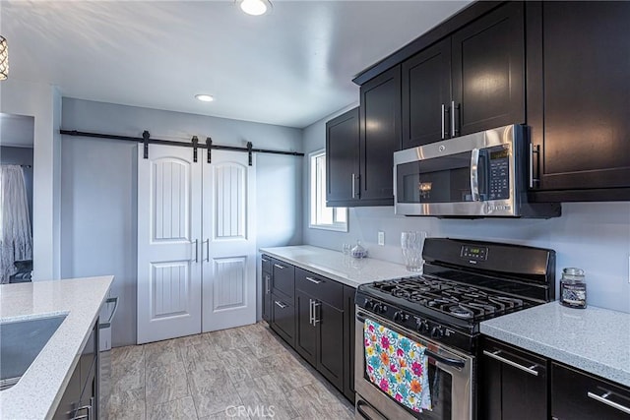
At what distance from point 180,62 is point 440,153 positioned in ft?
6.30

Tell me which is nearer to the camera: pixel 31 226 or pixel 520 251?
pixel 520 251

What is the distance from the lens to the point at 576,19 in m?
1.27

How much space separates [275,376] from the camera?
2635 mm

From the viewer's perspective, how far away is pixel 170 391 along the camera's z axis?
2.43 meters

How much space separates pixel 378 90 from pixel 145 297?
9.88ft

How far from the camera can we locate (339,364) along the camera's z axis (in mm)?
2277

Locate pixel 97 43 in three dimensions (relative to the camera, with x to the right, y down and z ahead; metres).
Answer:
(-1.40, -1.08, 2.05)

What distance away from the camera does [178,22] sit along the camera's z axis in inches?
71.4

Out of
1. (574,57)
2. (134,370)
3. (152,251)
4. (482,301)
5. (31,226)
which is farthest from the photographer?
(31,226)

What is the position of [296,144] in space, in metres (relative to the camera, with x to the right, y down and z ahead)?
(-0.24, -0.88, 4.23)

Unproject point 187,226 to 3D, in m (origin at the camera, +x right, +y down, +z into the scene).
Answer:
(-1.40, 0.18, 3.50)

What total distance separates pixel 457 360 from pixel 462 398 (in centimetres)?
15

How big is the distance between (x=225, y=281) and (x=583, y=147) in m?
3.41

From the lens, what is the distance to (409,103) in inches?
81.1

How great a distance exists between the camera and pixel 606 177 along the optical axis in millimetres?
1194

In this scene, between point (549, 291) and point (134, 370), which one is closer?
point (549, 291)

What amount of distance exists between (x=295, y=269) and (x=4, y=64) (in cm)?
227

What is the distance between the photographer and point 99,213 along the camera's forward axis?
3.17 metres

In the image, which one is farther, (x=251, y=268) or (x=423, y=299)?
(x=251, y=268)

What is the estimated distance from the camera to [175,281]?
3445 mm

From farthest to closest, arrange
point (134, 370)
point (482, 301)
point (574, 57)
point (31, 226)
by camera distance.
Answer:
point (31, 226), point (134, 370), point (482, 301), point (574, 57)

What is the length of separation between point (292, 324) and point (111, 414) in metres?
1.47
